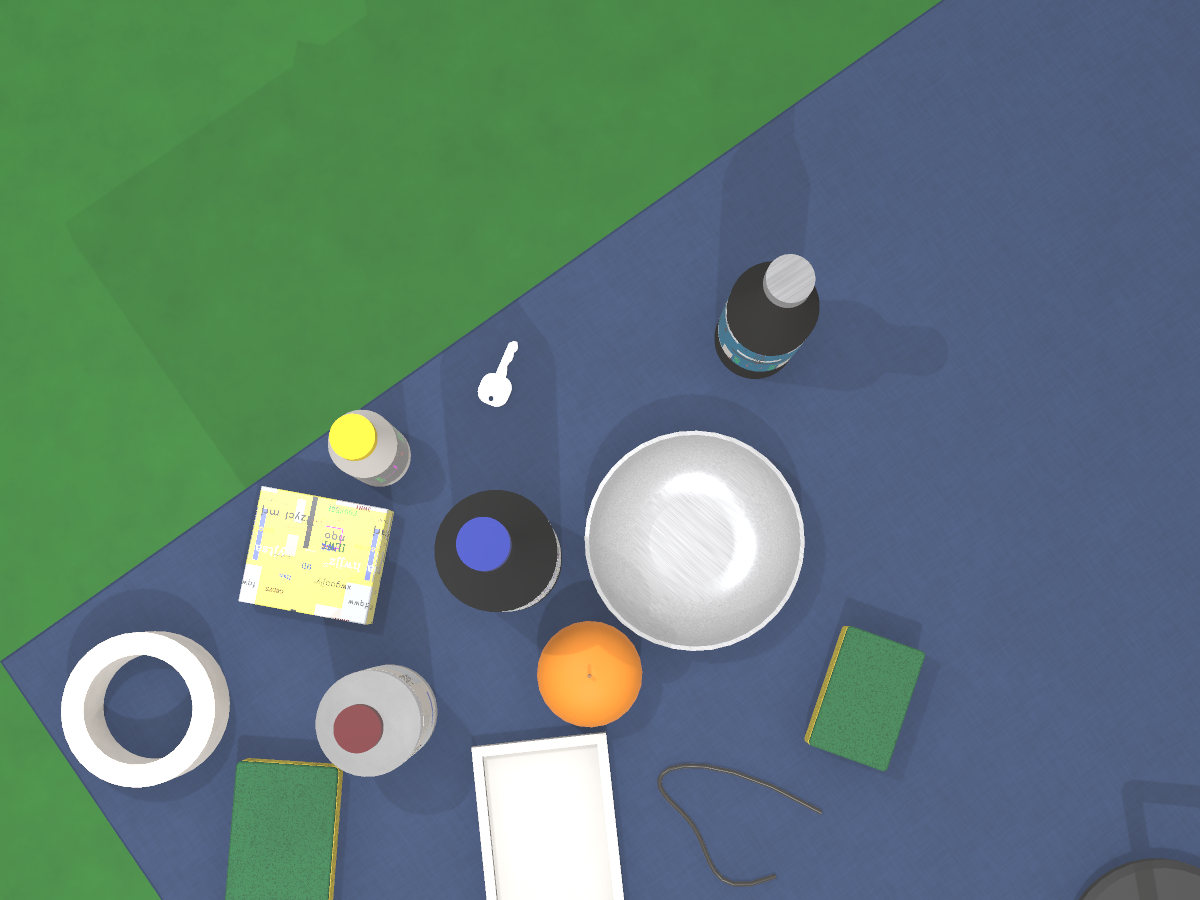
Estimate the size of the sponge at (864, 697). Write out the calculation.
True size: about 8.9 cm
Edges: (844, 757), (884, 638)
Size in pixels = sqrt((884 - 844)^2 + (757 - 638)^2) = 126 px
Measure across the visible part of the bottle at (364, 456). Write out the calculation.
True size: about 4.4 cm
Edges: (354, 477), (383, 419)
Size in pixels = sqrt((383 - 354)^2 + (477 - 419)^2) = 65 px
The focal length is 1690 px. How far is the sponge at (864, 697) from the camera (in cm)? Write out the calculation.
Distance = focal length * true size / size in pixels = 1690 * 8.9 / 126 = 119.4 cm
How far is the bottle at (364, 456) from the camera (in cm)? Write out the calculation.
Distance = focal length * true size / size in pixels = 1690 * 4.4 / 65 = 114.4 cm
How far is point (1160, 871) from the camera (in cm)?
119.6
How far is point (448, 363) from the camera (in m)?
1.246
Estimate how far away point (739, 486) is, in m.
1.228
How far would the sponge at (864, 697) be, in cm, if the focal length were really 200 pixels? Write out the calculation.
Distance = focal length * true size / size in pixels = 200 * 8.9 / 126 = 14.1 cm
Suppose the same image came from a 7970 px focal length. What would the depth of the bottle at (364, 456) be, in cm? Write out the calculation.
Distance = focal length * true size / size in pixels = 7970 * 4.4 / 65 = 539.5 cm
